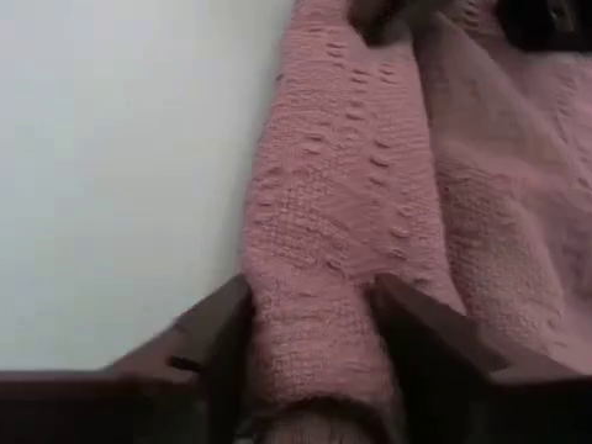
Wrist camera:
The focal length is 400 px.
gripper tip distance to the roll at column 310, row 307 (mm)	17
